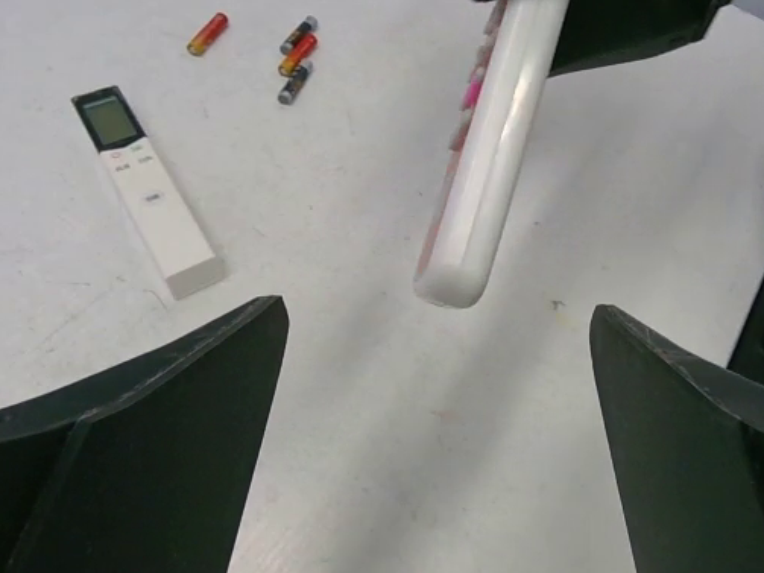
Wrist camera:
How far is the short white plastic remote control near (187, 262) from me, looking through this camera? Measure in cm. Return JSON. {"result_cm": 31.7}
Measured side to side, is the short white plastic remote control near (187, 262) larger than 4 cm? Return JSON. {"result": false}
